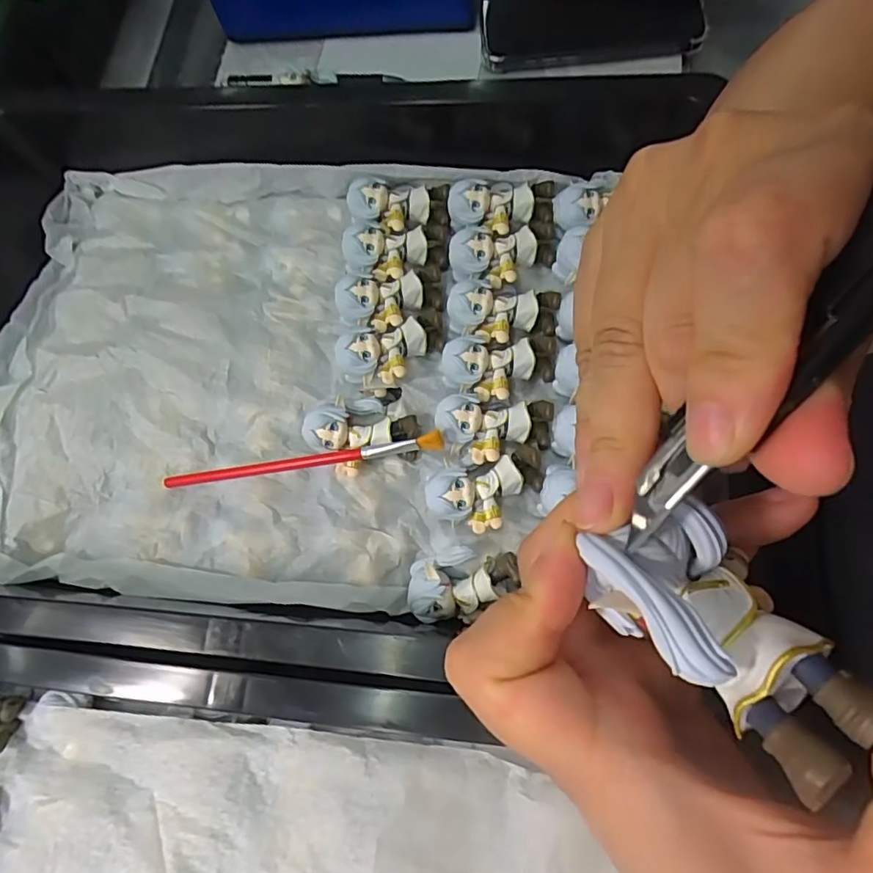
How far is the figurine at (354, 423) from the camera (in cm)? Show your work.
Edge pixels: (301, 434), (416, 416)
True span across the view ~ 6.5 cm
Span in the image = sqrt((416 - 301)**2 + (434 - 416)**2) = 116 px
Focal length ~ 550 px
Depth = focal length * true span / span in the image = 550 * 6.5 / 116 = 30.8 cm
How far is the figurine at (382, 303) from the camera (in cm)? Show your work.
Edge pixels: (336, 304), (444, 295)
True span across the view ~ 6.4 cm
Span in the image = sqrt((444 - 336)**2 + (304 - 295)**2) = 108 px
Depth = focal length * true span / span in the image = 550 * 6.4 / 108 = 32.6 cm
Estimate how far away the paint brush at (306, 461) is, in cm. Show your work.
Edge pixels: (165, 479), (444, 440)
True span across the view ~ 15.5 cm
Span in the image = sqrt((444 - 165)**2 + (479 - 440)**2) = 282 px
Depth = focal length * true span / span in the image = 550 * 15.5 / 282 = 30.2 cm
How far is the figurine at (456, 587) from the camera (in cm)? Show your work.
Edge pixels: (407, 593), (520, 584)
True span across the view ~ 5.8 cm
Span in the image = sqrt((520 - 407)**2 + (593 - 584)**2) = 113 px
Depth = focal length * true span / span in the image = 550 * 5.8 / 113 = 28.2 cm
